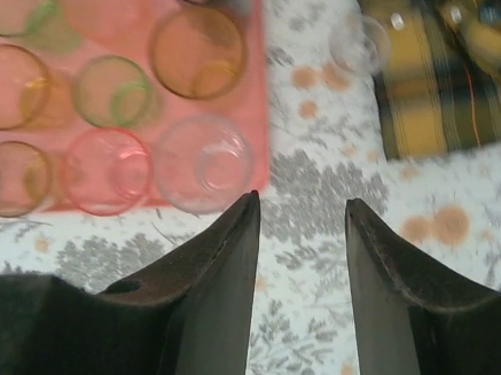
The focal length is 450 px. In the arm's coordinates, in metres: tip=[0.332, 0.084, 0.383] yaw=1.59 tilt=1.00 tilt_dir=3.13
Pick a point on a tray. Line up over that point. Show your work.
Tray: pixel (255, 103)
Spot straight below the gripper: (291, 206)
Offset right in the picture ≈ -0.044 m
Offset up in the picture ≈ 0.118 m
Picture right, in the arm's axes = (cos(yaw), sin(yaw)) = (cos(1.59), sin(1.59)) = (-0.019, 1.000)
Picture up, in the arm's axes = (-sin(yaw), cos(yaw)) = (-1.000, -0.019)
Move = offset right × picture right + offset up × picture up = -0.044 × (-0.019, 1.000) + 0.118 × (-1.000, -0.019) = (-0.117, -0.046) m
Goal = tip + move = (0.332, 0.084) + (-0.117, -0.046) = (0.215, 0.038) m
Distance to move = √((-0.117)² + (-0.046)²) = 0.126 m
Already lined up (within 0.02 m)? 0.126 ≥ 0.02, so no
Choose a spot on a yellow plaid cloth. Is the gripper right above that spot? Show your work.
Yellow plaid cloth: pixel (466, 0)
Spot straight below the gripper: (291, 206)
Offset right in the picture ≈ 0.196 m
Offset up in the picture ≈ 0.234 m
Picture right, in the arm's axes = (cos(yaw), sin(yaw)) = (cos(1.59), sin(1.59)) = (-0.019, 1.000)
Picture up, in the arm's axes = (-sin(yaw), cos(yaw)) = (-1.000, -0.019)
Move = offset right × picture right + offset up × picture up = 0.196 × (-0.019, 1.000) + 0.234 × (-1.000, -0.019) = (-0.238, 0.192) m
Goal = tip + move = (0.332, 0.084) + (-0.238, 0.192) = (0.094, 0.276) m
Distance to move = √((-0.238)² + 0.192²) = 0.306 m
Lined up (within 0.02 m)? 0.306 ≥ 0.02, so no
